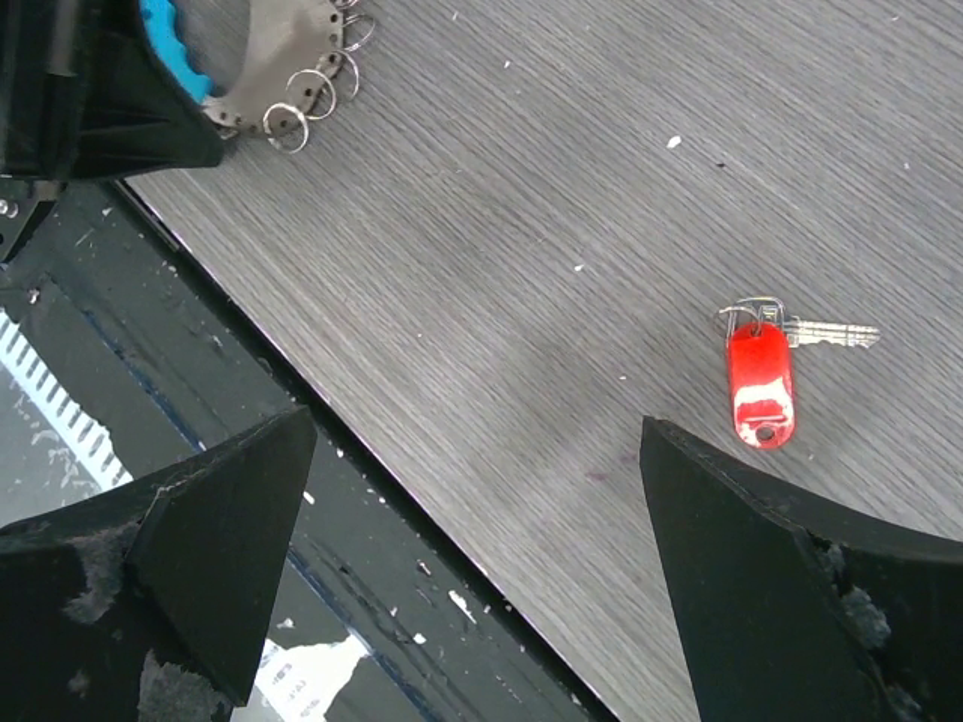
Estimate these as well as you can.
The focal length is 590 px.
In the photo, the tag near (760, 357) is found to the right of the gripper.
Along the gripper's pointing direction, the tag near (760, 357) lies ahead of the fingertips by 6 centimeters.
Compared with the jaws, the key near (801, 331) is off to the right.
The key near (801, 331) appears at a camera distance of 22 centimeters.
